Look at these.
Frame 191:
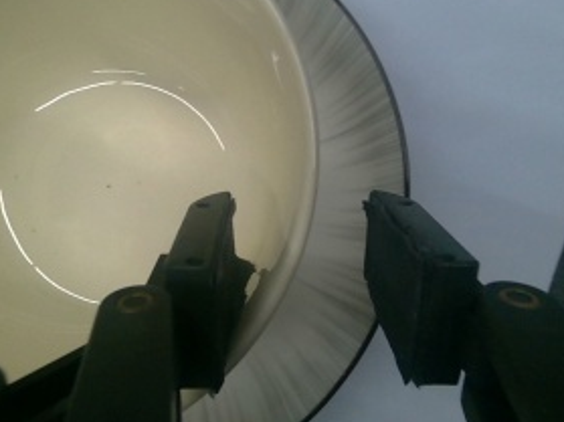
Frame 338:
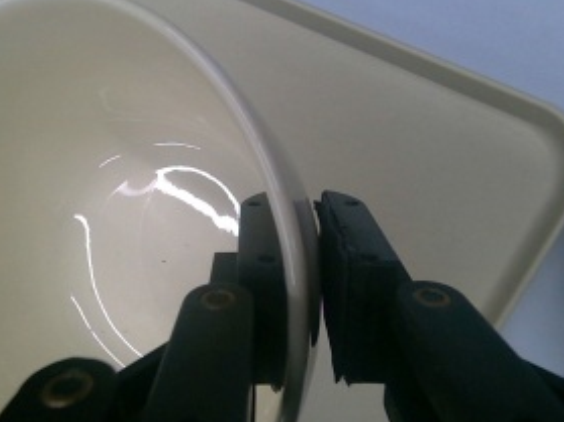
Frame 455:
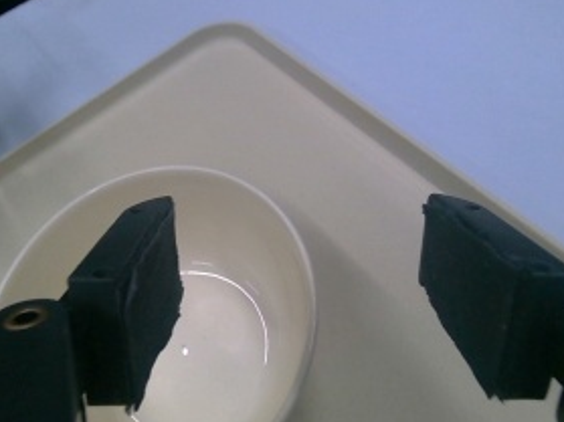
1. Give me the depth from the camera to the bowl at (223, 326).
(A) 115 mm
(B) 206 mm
(B) 206 mm
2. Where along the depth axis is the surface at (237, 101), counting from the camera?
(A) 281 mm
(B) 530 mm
(A) 281 mm
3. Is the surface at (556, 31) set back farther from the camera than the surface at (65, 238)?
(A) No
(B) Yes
(B) Yes
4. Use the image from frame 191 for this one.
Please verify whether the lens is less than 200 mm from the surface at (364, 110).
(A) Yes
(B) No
(A) Yes
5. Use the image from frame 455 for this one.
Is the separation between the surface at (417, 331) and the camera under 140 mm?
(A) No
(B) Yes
(A) No
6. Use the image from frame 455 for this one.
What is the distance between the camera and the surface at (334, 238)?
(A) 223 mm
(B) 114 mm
(A) 223 mm
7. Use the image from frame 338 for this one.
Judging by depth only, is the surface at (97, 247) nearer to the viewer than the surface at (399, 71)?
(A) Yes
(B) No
(A) Yes
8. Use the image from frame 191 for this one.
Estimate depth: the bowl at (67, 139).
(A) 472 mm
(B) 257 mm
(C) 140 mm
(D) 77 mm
(C) 140 mm
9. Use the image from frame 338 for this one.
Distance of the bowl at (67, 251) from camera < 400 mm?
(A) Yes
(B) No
(A) Yes
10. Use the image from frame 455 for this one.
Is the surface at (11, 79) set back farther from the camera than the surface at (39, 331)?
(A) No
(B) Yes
(B) Yes
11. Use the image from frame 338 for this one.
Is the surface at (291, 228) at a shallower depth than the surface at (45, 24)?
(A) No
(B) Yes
(B) Yes
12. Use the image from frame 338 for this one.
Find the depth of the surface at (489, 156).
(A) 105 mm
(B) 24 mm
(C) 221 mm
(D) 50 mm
(C) 221 mm
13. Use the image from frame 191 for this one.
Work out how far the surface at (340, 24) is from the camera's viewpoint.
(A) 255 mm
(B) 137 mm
(B) 137 mm
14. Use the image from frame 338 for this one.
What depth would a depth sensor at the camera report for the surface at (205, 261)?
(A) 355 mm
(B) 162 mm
(B) 162 mm
